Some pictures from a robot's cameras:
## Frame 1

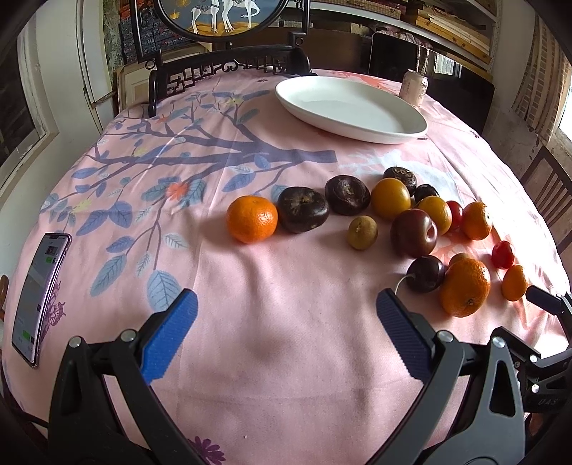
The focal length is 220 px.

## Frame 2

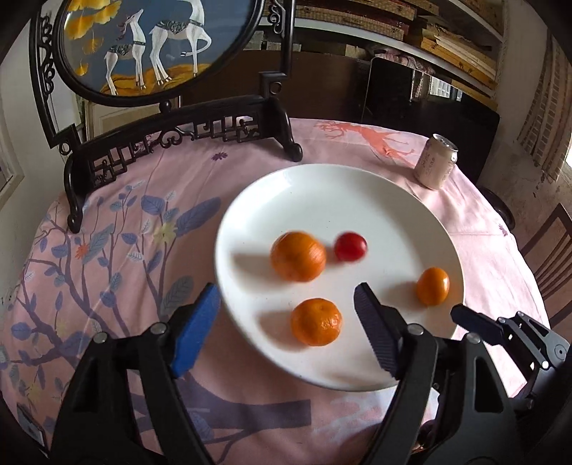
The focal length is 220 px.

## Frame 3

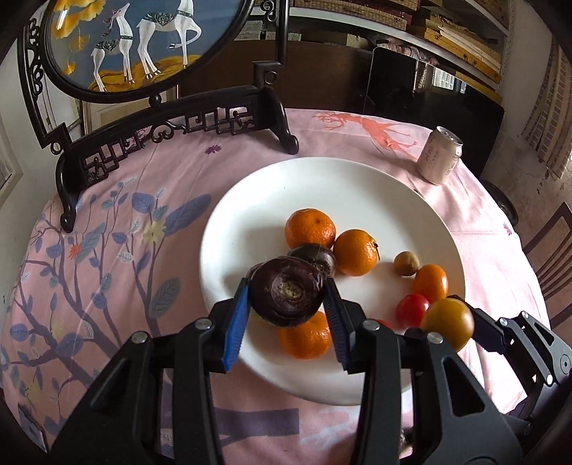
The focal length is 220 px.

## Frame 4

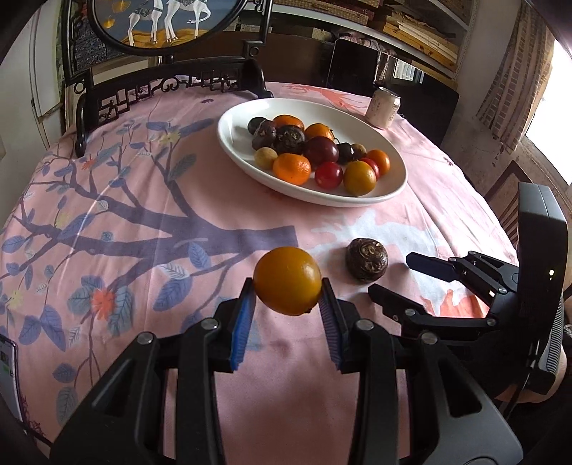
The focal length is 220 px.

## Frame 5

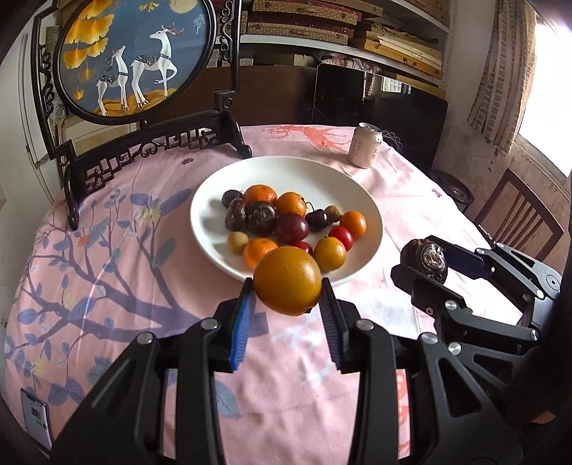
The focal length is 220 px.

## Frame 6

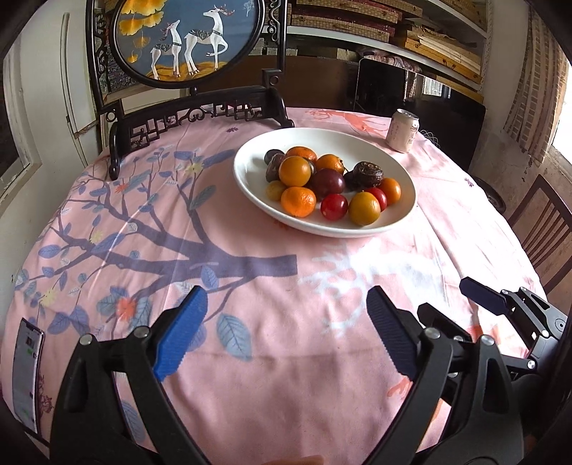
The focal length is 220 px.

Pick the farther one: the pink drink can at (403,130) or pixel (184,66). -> The pink drink can at (403,130)
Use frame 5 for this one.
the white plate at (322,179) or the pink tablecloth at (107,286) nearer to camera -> The pink tablecloth
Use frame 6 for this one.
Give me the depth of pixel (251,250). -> 22.1 centimeters
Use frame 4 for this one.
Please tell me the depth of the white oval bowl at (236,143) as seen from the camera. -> 25.6 centimeters
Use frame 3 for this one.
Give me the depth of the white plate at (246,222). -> 21.3 centimeters
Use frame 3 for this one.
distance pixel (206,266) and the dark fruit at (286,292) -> 7.6 centimeters
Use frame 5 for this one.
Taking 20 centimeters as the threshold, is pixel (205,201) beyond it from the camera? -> Yes
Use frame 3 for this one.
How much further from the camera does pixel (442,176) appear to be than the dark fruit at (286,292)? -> 18.5 centimeters
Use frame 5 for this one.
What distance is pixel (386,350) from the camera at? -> 6.2 centimeters
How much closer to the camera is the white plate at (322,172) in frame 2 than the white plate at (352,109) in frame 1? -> 6.0 centimeters
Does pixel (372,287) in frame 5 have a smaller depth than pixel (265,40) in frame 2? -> Yes
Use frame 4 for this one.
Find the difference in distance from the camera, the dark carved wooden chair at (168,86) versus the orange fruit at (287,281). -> 21.1 centimeters
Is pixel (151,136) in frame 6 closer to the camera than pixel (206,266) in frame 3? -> No
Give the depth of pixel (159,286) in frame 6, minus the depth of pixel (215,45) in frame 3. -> -3.2 centimeters
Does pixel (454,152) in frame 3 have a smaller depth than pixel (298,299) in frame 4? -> No
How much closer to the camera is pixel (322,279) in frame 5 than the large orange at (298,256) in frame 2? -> 5.1 centimeters
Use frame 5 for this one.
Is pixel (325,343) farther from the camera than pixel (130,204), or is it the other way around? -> Pixel (130,204)
